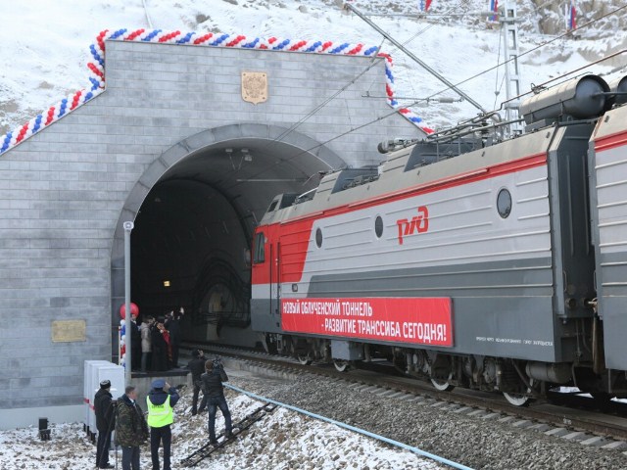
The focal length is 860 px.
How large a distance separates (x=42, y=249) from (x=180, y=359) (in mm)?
8001

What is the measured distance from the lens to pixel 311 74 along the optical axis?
2372 cm

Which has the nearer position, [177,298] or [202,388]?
[202,388]

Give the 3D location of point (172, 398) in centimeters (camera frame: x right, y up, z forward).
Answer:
(-215, -250, 1312)

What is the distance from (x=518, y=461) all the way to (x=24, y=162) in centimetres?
1574

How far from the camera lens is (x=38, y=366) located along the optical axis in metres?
21.1

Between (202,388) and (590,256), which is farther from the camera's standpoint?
(202,388)

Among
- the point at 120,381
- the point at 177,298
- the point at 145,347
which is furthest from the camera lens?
the point at 177,298

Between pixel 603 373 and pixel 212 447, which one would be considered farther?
pixel 212 447

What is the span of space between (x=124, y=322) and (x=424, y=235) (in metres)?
9.40

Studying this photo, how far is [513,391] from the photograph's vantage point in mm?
12734

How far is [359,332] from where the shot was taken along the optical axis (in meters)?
16.7

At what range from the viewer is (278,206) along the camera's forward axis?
22688 mm

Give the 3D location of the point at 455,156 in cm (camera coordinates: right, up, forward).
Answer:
(236, 131, 1427)

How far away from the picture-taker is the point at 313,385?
55.5ft

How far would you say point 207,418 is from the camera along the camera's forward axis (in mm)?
17141

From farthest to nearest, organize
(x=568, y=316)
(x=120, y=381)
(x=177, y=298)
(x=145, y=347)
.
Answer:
1. (x=177, y=298)
2. (x=145, y=347)
3. (x=120, y=381)
4. (x=568, y=316)

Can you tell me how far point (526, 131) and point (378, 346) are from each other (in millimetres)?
6560

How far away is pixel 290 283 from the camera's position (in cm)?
2061

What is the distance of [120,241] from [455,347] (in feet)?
37.4

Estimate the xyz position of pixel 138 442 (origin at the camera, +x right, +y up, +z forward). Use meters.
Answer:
(-2.60, -3.08, 12.73)

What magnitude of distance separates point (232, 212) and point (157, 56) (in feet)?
33.4

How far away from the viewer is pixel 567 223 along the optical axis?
10578 mm
